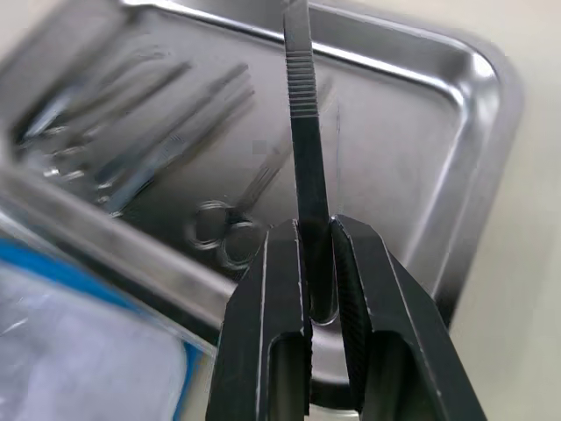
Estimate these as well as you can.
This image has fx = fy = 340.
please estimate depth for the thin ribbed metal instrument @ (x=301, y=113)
Approximately 10.3cm.
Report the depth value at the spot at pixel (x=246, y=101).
22.7cm.
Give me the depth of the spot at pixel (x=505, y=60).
Approximately 19.5cm.
